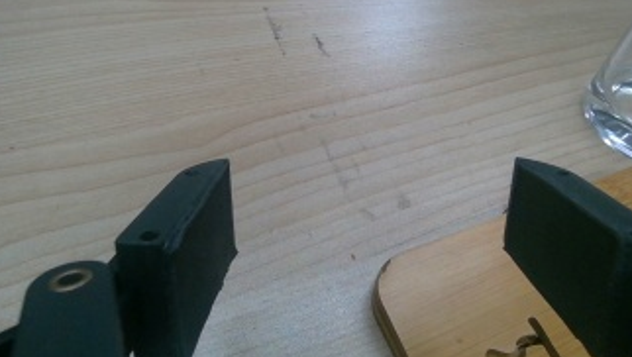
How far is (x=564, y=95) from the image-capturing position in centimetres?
21.9

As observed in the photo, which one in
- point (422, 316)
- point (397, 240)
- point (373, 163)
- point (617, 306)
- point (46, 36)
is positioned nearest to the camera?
point (617, 306)

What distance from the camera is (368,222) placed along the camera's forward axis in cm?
16.7

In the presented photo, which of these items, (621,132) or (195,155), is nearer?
(195,155)

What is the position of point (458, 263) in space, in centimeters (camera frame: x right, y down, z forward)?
(4.9, 2.9, 14.5)

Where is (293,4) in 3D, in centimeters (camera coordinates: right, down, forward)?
(-1.3, -10.1, 24.3)

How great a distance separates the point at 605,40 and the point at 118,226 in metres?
0.286

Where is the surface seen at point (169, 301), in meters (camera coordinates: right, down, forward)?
(-0.022, 0.019, 0.066)

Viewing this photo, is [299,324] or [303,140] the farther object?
[303,140]

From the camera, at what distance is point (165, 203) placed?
7.5 cm

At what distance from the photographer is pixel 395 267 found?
14.3 cm

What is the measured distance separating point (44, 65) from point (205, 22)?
79mm

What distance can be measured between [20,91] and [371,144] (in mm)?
158

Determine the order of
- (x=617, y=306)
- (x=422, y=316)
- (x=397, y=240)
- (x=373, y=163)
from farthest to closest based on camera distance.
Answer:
(x=373, y=163)
(x=397, y=240)
(x=422, y=316)
(x=617, y=306)

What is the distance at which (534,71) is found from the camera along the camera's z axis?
0.749 feet

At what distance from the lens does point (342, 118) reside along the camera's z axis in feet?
0.644

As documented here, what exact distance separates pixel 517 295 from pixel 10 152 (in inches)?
7.76

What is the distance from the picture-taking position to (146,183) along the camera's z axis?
16.8 centimetres

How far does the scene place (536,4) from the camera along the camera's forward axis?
0.267 m

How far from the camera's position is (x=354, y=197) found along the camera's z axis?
0.173 meters

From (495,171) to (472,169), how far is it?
0.011 m

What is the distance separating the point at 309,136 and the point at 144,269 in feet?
0.428

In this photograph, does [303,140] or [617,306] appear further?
[303,140]
